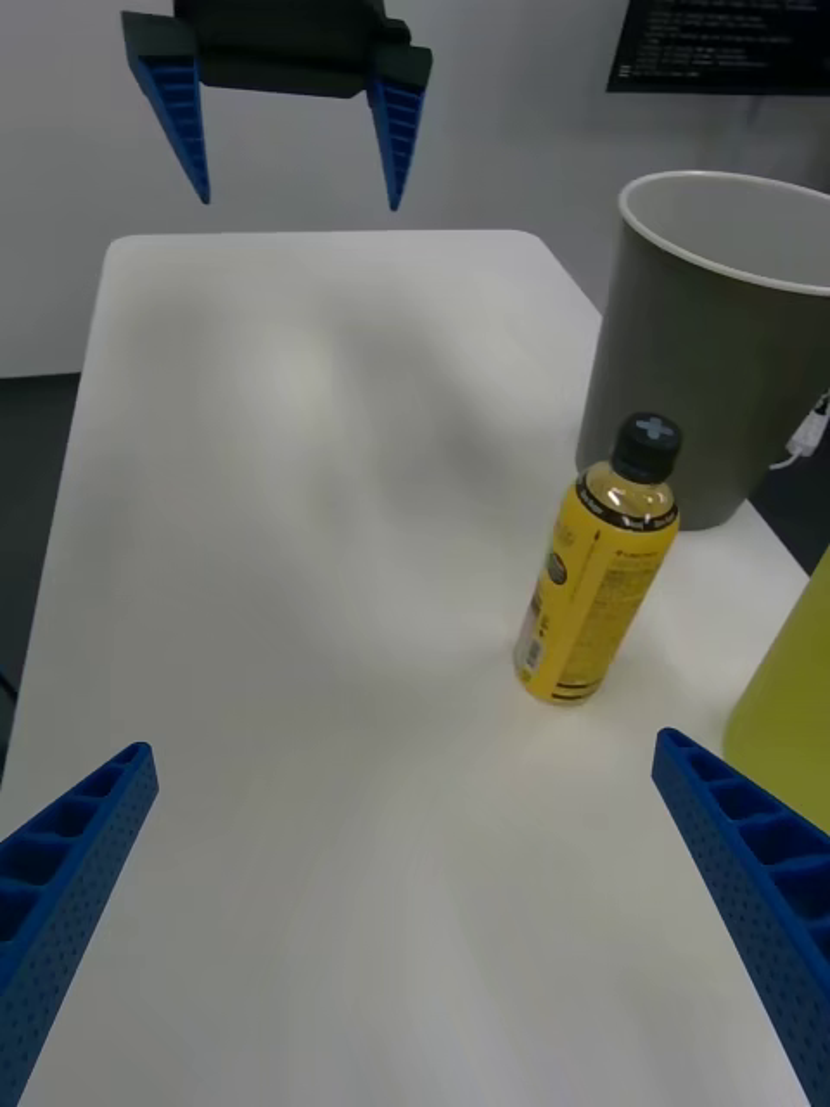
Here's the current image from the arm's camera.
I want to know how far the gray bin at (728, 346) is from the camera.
44.8 centimetres
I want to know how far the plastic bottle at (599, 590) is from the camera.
37.1 centimetres
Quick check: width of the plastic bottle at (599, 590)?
5.7 centimetres
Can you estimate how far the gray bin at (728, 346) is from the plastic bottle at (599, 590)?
20.7 centimetres
